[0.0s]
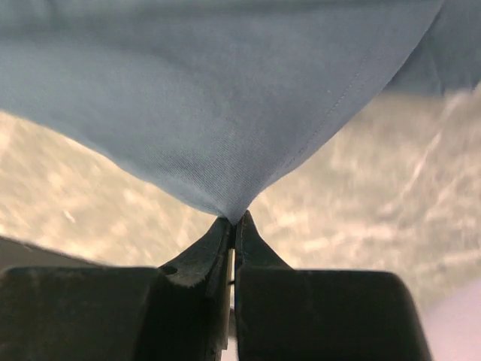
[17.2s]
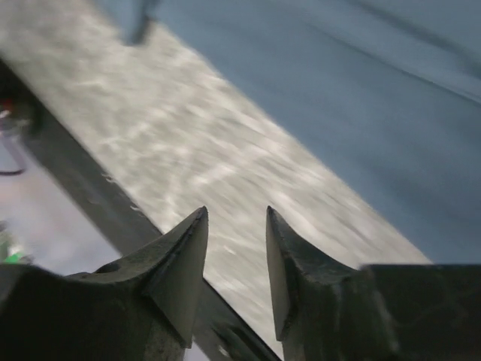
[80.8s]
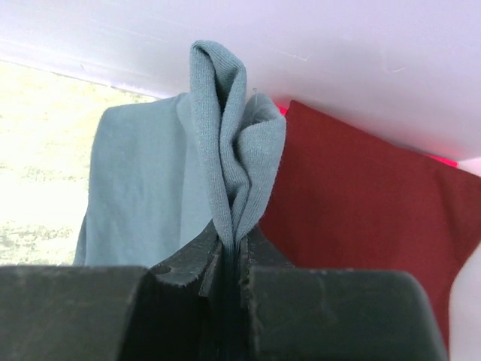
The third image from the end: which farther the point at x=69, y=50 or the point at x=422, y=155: point at x=422, y=155
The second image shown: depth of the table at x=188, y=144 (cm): 29.5
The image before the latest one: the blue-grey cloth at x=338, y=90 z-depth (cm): 20.1
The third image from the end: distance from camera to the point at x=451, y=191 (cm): 24.1
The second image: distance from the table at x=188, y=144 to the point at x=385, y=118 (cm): 18.1
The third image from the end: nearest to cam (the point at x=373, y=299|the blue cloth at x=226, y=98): point at x=373, y=299
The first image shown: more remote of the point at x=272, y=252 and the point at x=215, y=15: point at x=215, y=15
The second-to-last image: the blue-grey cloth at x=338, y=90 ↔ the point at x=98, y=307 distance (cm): 19.3
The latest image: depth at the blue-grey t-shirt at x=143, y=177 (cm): 23.7
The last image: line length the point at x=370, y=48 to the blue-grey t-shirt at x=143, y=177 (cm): 18.9
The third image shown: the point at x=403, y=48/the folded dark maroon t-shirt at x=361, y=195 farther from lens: folded dark maroon t-shirt at x=361, y=195
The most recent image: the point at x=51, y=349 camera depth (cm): 2.9
